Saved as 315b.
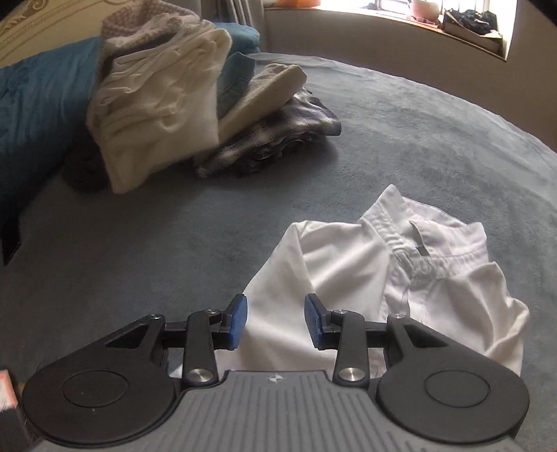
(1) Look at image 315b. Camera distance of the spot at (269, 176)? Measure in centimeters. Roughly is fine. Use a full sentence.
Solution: The photo places the spot at (269, 176) at a depth of 38 cm.
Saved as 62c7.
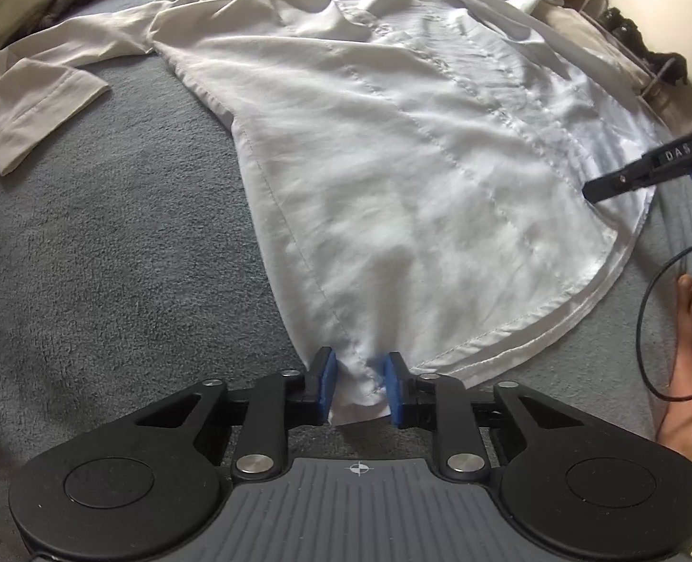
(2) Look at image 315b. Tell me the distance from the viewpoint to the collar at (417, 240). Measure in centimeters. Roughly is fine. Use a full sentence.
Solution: In camera coordinates, the collar at (417, 240) has a depth of 29 cm.
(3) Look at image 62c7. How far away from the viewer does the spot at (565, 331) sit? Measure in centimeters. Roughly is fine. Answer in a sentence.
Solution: The distance from the camera to the spot at (565, 331) comes out to 19 cm.
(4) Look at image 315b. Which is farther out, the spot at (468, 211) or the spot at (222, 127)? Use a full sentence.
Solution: Between the spot at (222, 127) and the spot at (468, 211), the one that lies farther from the camera is the spot at (222, 127).
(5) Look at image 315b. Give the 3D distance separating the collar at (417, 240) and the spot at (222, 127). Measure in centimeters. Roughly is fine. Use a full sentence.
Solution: The collar at (417, 240) and the spot at (222, 127) sit about 33 cm from each other.
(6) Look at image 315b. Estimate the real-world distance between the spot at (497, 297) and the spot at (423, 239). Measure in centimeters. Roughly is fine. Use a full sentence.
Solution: A straight line from the spot at (497, 297) to the spot at (423, 239) would be 13 cm long.
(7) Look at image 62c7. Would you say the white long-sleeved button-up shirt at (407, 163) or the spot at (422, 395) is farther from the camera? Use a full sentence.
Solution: Comparing the white long-sleeved button-up shirt at (407, 163) with the spot at (422, 395), the object at greater depth is the white long-sleeved button-up shirt at (407, 163).
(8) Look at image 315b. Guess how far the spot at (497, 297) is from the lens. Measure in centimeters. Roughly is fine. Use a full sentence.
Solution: The camera sees the spot at (497, 297) at a depth of 22 cm.
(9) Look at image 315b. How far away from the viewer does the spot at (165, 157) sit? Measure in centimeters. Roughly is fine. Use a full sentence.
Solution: The z-distance from the camera to the spot at (165, 157) is 37 cm.
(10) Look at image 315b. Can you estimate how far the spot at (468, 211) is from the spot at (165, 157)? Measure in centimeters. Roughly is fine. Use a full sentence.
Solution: The segment joining the spot at (165, 157) and the spot at (468, 211) has a length of 48 cm.
